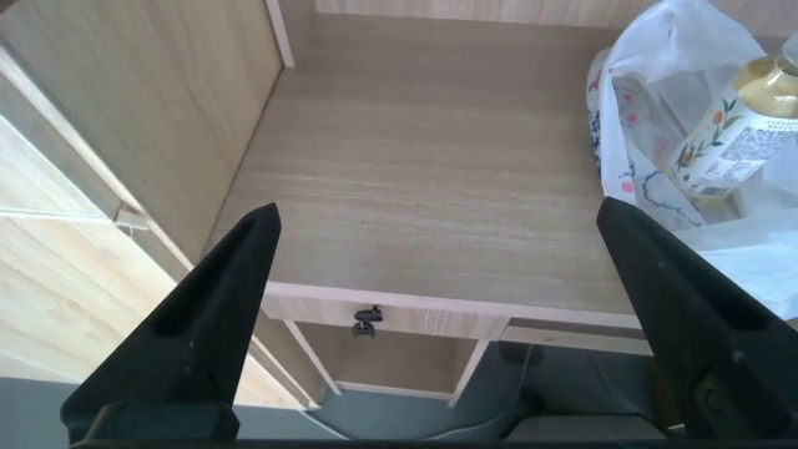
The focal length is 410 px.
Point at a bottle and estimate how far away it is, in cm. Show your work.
Position in the image: (741, 132)
Endpoints: (720, 92), (775, 151)
Size in the image = √((775 - 720)² + (151 - 92)²) = 81 px
Actual size ≈ 7.0 cm
Depth = focal length × actual size / size in the image = 410 × 7.0 / 81 = 35.4 cm
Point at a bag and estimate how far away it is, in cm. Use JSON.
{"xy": [682, 49], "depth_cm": 46.3}
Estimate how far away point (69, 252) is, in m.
0.332
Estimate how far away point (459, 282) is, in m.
0.376
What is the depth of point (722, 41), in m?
0.425
